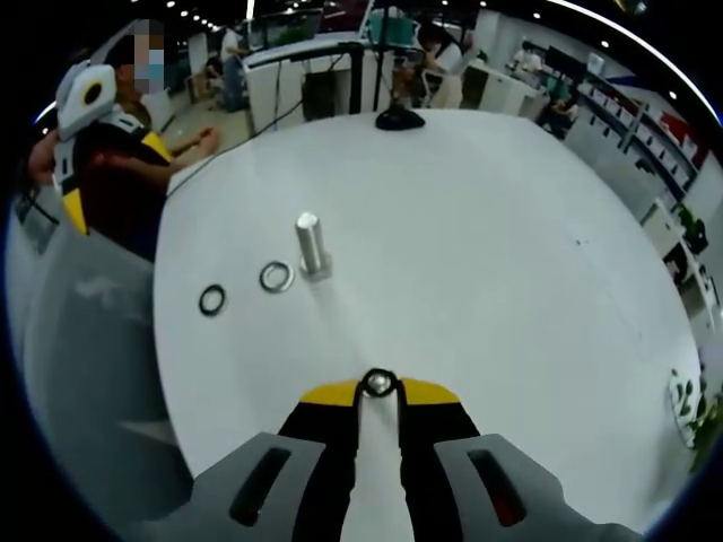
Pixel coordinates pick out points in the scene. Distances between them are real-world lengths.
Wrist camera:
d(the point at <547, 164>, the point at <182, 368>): 779 mm
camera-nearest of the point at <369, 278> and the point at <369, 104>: the point at <369, 278>
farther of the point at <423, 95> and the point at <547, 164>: the point at <423, 95>
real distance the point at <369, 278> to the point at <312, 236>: 74 mm
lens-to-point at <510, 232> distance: 280 mm
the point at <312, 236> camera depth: 182 mm
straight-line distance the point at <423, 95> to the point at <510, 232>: 1985 mm
